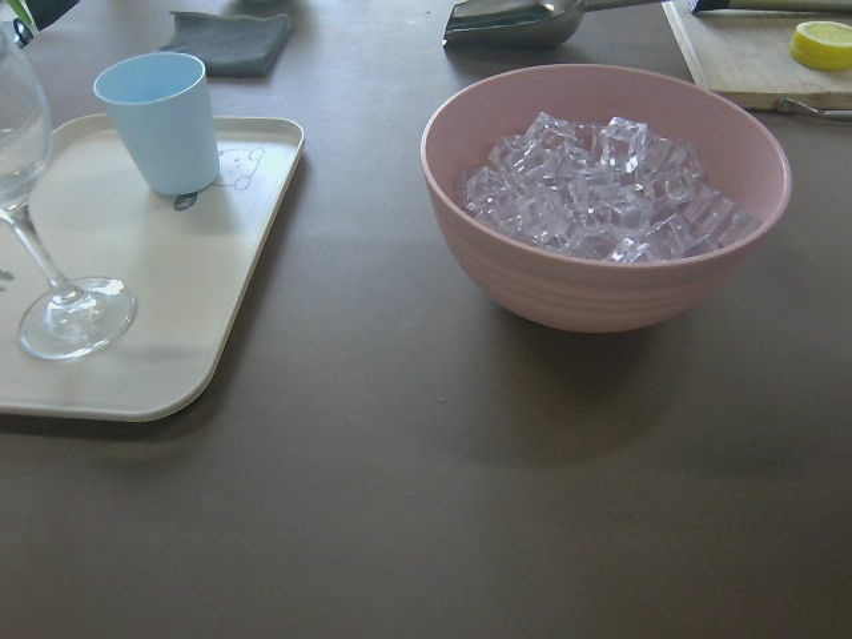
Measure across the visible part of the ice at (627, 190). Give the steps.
True span ≈ 16.3 cm
Edges: (472, 171), (735, 204)
Span in pixels = √((735 - 472)² + (204 - 171)²) = 265 px
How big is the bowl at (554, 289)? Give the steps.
True span ≈ 19.3 cm
Edges: (430, 198), (788, 198)
Span in pixels = 788 - 430 = 358 px
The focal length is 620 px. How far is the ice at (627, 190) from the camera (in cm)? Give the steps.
Depth = focal length · true span / span in pixels = 620 · 16.3 / 265 = 38.1 cm
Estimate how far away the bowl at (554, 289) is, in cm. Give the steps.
Depth = focal length · true span / span in pixels = 620 · 19.3 / 358 = 33.4 cm
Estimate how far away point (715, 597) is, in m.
0.285
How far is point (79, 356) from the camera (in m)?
0.380
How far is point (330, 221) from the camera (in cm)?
47.1
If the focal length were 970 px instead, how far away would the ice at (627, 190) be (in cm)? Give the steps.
Depth = focal length · true span / span in pixels = 970 · 16.3 / 265 = 59.7 cm
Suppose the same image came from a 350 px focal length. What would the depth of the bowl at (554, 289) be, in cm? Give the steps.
Depth = focal length · true span / span in pixels = 350 · 19.3 / 358 = 18.9 cm
